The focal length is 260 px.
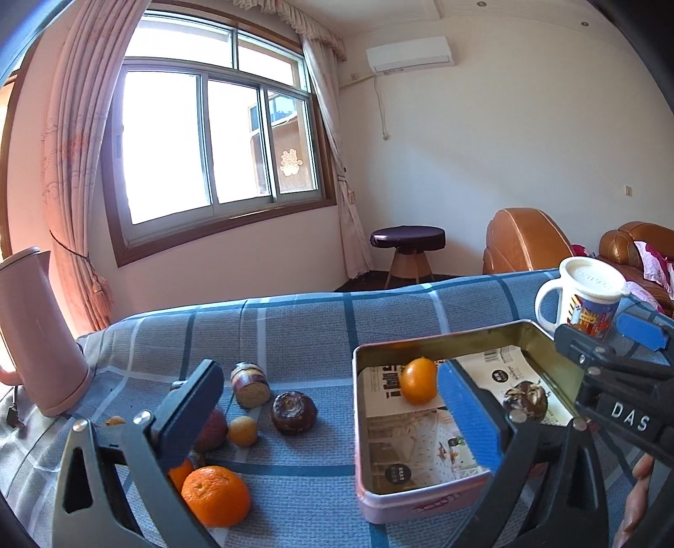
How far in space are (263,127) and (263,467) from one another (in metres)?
1.900

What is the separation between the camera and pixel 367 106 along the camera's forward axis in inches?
79.40

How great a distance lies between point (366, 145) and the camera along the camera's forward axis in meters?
2.190

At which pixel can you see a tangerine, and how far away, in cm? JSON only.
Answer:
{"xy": [216, 495], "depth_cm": 10.8}

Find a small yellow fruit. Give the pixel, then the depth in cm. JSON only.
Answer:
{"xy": [243, 430], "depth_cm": 18.1}

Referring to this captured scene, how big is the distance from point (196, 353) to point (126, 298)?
907mm

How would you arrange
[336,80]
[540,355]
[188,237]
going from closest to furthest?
[540,355] < [188,237] < [336,80]

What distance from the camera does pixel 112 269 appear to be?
2.572 ft

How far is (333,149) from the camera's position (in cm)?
203.3

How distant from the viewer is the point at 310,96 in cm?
182.0

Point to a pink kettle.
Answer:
(38, 333)

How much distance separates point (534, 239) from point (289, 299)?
44.06 inches

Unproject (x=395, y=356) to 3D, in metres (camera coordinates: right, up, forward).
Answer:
(0.064, -0.066, 0.238)

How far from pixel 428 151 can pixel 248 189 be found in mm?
1584

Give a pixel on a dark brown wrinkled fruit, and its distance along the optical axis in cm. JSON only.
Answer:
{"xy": [525, 401], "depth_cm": 14.5}

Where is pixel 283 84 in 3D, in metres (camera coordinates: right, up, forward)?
(-0.362, 1.615, 1.554)

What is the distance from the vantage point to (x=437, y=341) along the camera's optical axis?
0.230m

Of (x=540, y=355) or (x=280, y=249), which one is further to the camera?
(x=280, y=249)

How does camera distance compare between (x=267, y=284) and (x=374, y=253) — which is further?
(x=374, y=253)

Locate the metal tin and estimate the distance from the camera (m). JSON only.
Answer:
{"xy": [442, 339], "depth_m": 0.230}

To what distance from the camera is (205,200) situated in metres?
1.267

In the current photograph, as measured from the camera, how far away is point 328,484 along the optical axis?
0.478 feet
